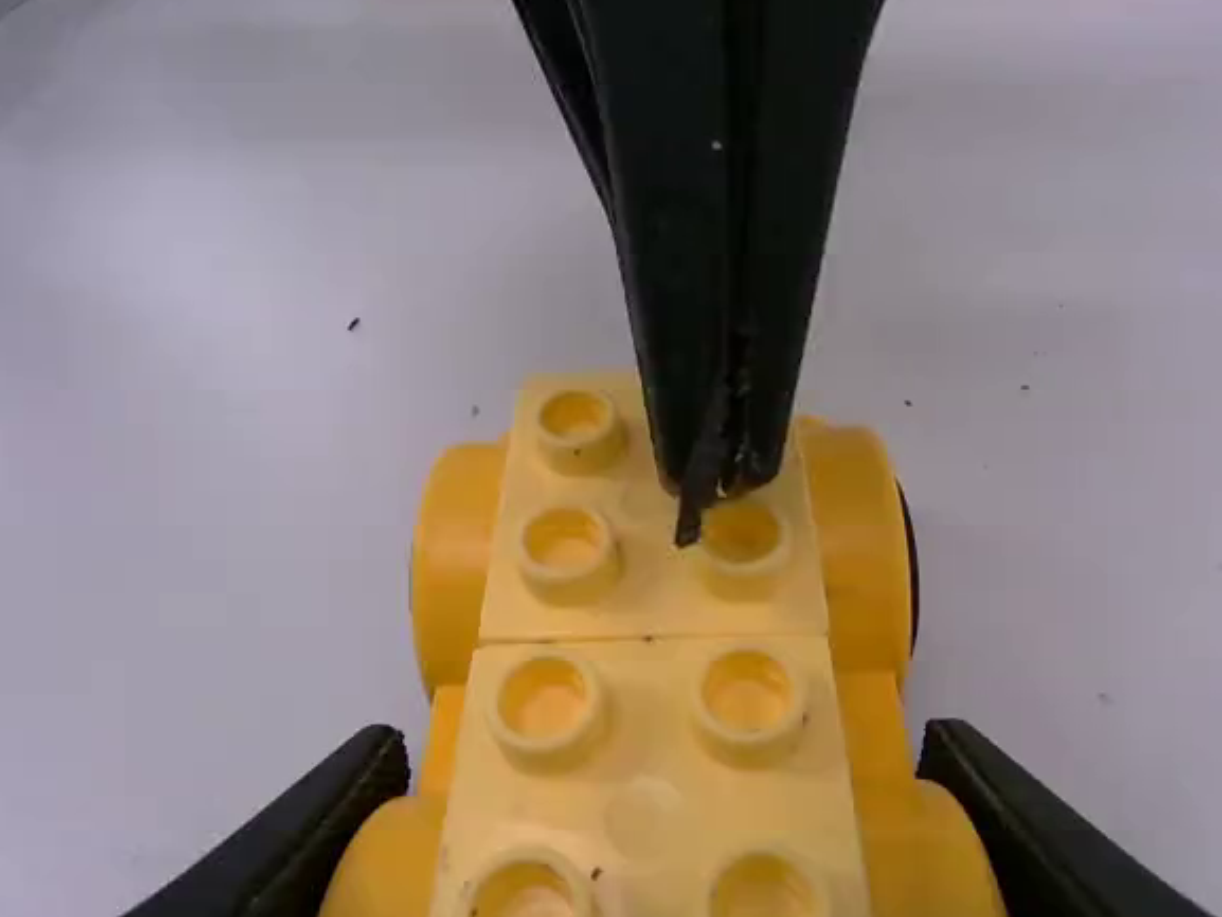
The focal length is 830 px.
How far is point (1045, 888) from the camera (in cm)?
6.0
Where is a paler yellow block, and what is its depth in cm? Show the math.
Location: (651, 807)
Edges: (450, 800), (852, 800)
Span in pixels = 852 - 450 = 402 px
True span: about 3.2 cm
Depth = focal length * true span / span in pixels = 830 * 3.2 / 402 = 6.6 cm
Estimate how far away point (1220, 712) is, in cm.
10.8
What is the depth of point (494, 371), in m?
0.16
